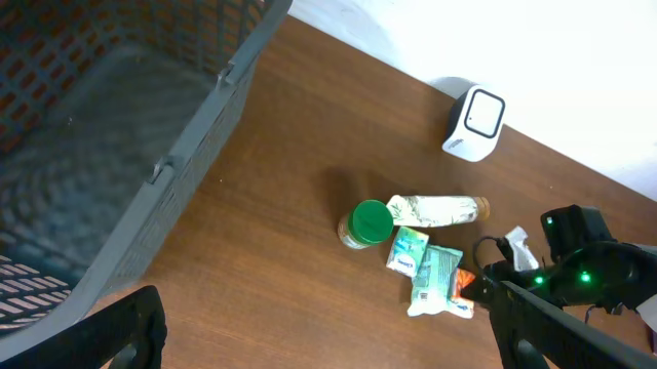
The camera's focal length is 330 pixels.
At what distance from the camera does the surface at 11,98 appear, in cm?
About 42.8 cm from the camera.
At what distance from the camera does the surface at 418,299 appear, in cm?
About 53.9 cm from the camera.
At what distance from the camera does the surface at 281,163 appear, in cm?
About 58.5 cm from the camera.
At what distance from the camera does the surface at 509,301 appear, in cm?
About 8.6 cm from the camera.
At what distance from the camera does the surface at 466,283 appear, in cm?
About 56.4 cm from the camera.
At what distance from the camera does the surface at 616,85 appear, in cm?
About 59.6 cm from the camera.
